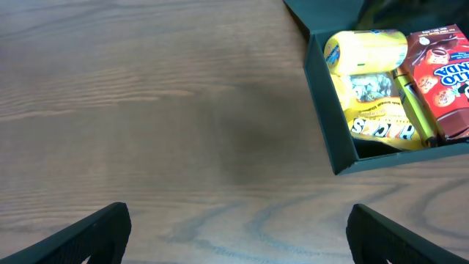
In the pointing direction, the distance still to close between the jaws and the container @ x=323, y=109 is 0.24 m.
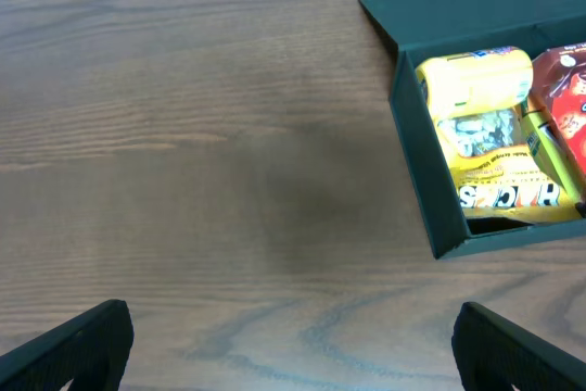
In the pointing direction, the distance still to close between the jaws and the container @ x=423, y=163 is 0.23 m.
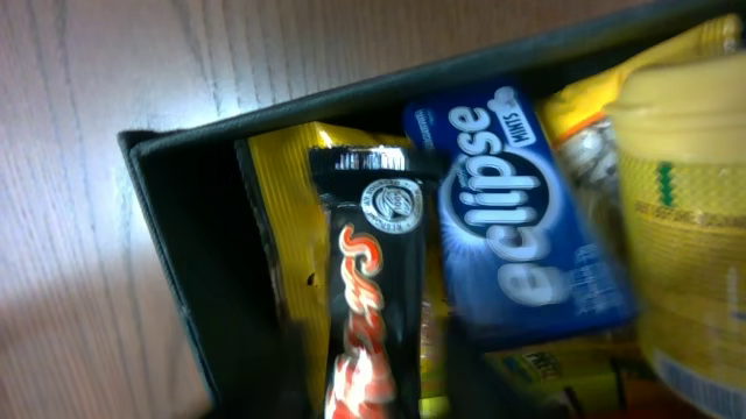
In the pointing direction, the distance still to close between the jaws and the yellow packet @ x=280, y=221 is 0.04 m.
